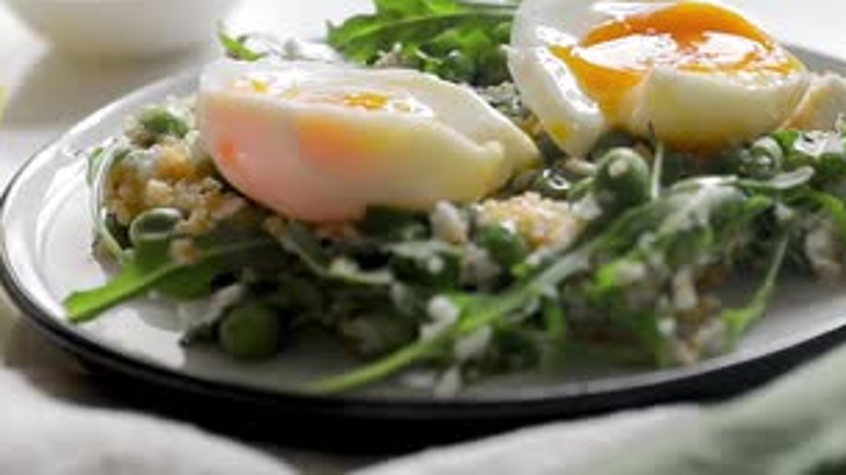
approx. length of the runny egg yolk at (669, 51) - 4.7 cm
approx. length of the soft boiled egg half at (353, 137) - 6.5 cm
the runny egg yolk at (669, 51) distance to camera - 67.4 cm
